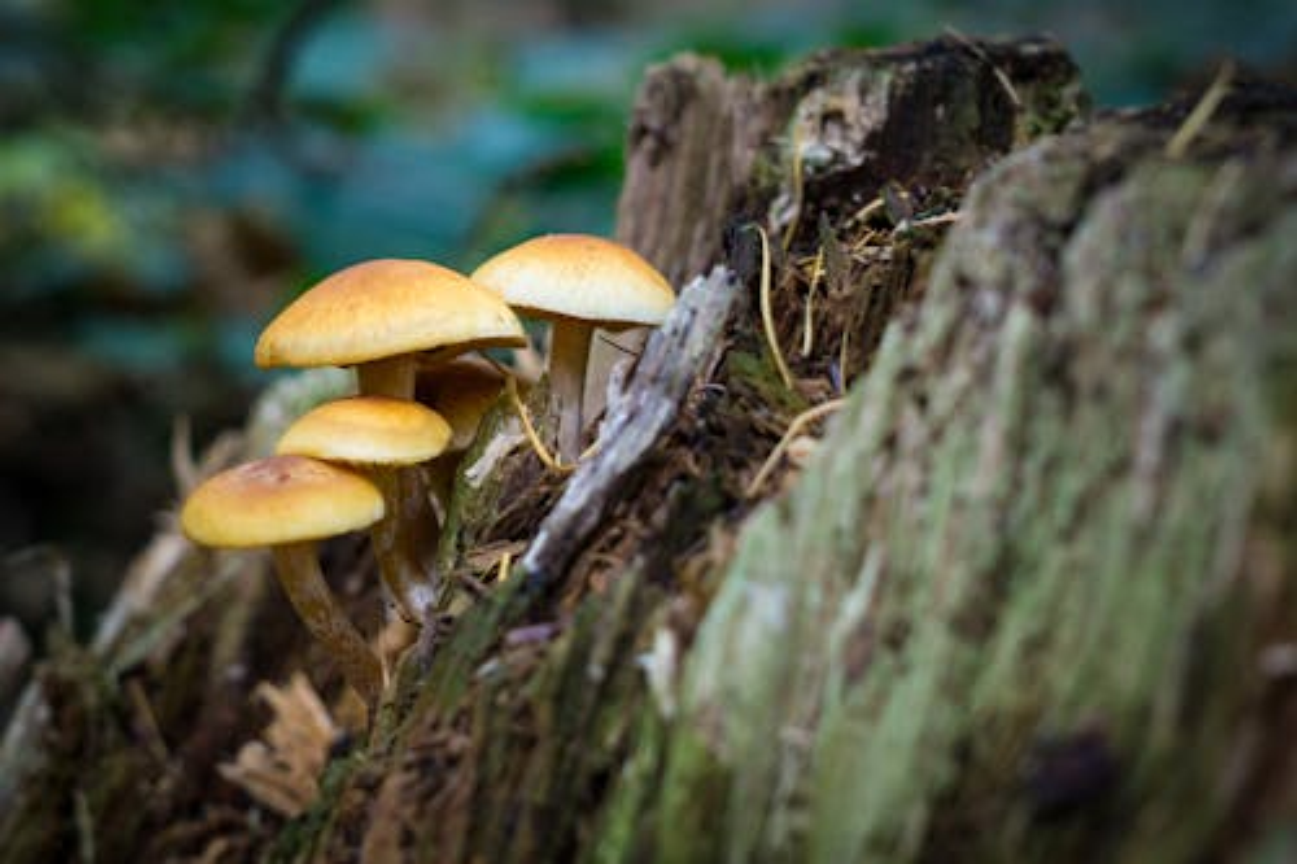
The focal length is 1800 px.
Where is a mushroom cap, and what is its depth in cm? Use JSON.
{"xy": [387, 317], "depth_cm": 30.3}
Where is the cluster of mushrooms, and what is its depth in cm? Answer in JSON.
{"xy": [400, 426], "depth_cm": 30.5}
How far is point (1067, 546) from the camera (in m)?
0.23
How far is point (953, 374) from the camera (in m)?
0.25
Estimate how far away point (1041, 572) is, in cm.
23.4
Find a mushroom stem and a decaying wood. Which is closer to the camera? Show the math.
Mushroom stem: pixel (328, 618), depth ≈ 33.5 cm
Decaying wood: pixel (636, 421), depth ≈ 28.6 cm
Depths: 28.6 < 33.5
Closer to the camera: decaying wood
